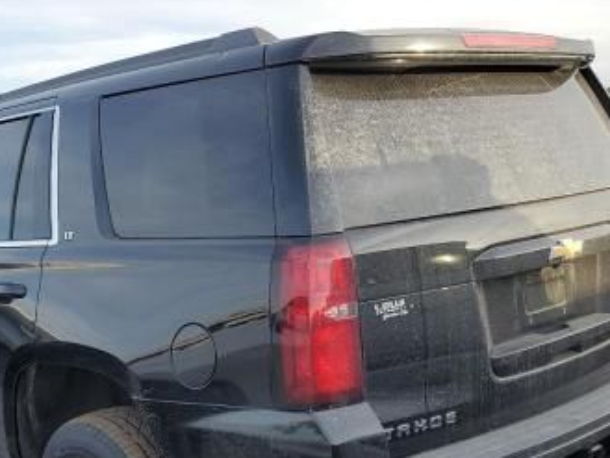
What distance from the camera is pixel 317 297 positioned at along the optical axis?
231 centimetres

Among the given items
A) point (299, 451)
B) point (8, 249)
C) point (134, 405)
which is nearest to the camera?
point (299, 451)

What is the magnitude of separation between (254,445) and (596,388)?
1.31 meters

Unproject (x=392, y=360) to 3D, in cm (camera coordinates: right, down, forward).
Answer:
(24, 36, 243)

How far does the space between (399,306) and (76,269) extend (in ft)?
3.77

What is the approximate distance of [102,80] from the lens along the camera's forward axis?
3131 mm

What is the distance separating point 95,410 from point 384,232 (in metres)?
1.30

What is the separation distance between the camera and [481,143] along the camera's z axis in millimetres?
2894

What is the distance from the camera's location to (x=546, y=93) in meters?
3.23

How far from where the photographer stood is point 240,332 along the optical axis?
94.8 inches

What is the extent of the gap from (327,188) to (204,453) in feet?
2.75

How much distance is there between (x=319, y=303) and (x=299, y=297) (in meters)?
0.06

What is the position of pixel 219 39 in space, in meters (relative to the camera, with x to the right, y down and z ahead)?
(-0.28, -0.61, 2.91)

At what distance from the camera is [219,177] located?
261cm

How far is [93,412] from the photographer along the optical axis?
298 centimetres

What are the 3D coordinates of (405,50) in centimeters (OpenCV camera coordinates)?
(28, -51, 264)

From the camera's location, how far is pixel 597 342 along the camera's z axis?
10.1ft

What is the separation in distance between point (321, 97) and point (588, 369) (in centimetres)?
134

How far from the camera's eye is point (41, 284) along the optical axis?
307 cm

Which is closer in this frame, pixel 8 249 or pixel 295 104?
pixel 295 104

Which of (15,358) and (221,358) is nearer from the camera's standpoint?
(221,358)

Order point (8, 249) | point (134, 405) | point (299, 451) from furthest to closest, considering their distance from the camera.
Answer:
point (8, 249) → point (134, 405) → point (299, 451)
